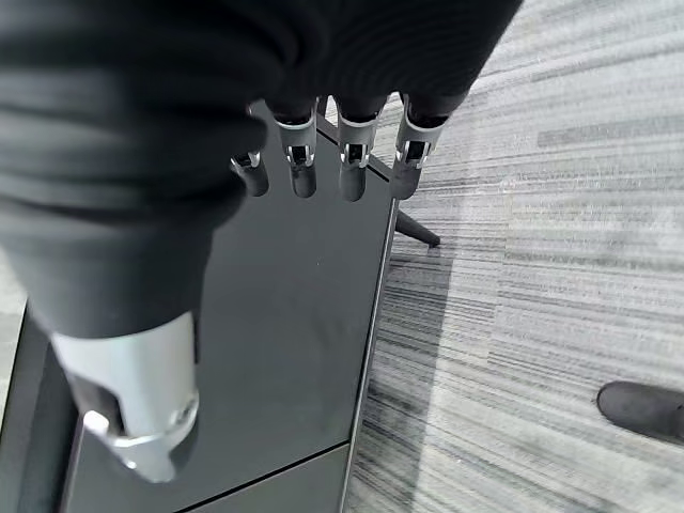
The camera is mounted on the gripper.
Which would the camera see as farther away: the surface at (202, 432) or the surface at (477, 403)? Looking at the surface at (202, 432) and the surface at (477, 403), the one further back is the surface at (477, 403).
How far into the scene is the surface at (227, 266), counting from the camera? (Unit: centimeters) The estimated depth of the surface at (227, 266) from the camera is 31.4 centimetres.
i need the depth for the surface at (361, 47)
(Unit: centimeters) The distance between the lens and the surface at (361, 47) is 6.5 centimetres.
